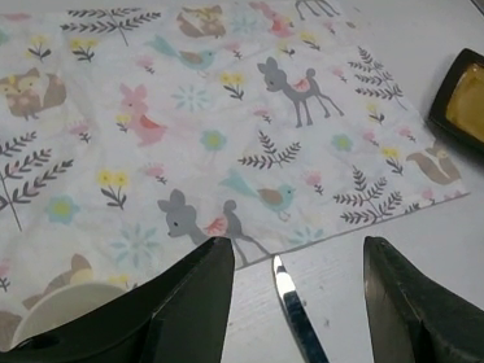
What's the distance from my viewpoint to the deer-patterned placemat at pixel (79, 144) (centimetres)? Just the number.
46.6
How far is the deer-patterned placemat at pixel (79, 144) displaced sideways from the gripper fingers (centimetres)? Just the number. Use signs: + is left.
+21.0
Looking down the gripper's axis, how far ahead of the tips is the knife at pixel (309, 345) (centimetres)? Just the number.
8.8
